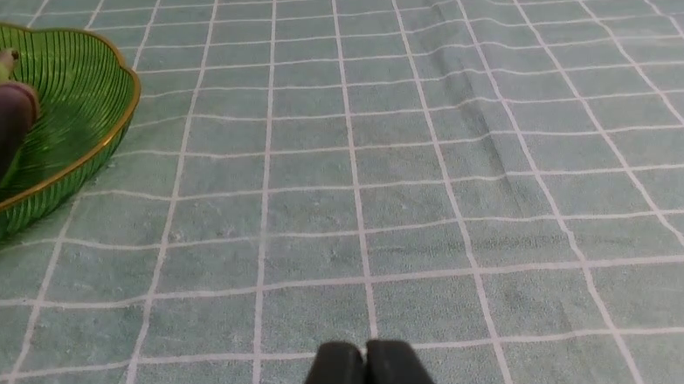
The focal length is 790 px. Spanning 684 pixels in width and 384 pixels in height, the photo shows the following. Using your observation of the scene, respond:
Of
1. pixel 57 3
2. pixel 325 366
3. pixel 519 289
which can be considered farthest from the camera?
pixel 57 3

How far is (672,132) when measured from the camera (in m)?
0.44

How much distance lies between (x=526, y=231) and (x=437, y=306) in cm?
6.8

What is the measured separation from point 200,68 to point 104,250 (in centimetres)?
20.0

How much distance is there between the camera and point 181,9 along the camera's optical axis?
0.63 metres

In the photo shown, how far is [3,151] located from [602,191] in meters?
0.31

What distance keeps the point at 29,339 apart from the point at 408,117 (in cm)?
24.3

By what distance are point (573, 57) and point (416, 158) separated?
0.538ft

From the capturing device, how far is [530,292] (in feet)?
1.10

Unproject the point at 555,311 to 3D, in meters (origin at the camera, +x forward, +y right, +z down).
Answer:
(0.327, 0.088, 0.049)

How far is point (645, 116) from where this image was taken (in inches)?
17.97

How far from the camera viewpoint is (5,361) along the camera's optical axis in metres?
0.32

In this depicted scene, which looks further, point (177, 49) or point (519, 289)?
point (177, 49)

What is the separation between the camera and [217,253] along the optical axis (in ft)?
1.21

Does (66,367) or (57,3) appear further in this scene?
(57,3)

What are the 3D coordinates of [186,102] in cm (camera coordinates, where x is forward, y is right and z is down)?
(49.6, -9.7, -5.6)

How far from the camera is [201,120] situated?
47.5cm

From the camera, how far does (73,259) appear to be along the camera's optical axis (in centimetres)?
36.6

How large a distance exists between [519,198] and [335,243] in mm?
97

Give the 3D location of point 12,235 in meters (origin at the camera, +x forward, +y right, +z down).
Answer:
(0.379, -0.157, 0.021)

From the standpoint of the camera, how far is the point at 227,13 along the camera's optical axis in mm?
618

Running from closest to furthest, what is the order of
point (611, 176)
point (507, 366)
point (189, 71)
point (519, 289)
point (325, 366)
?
point (325, 366)
point (507, 366)
point (519, 289)
point (611, 176)
point (189, 71)

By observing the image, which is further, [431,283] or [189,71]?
[189,71]
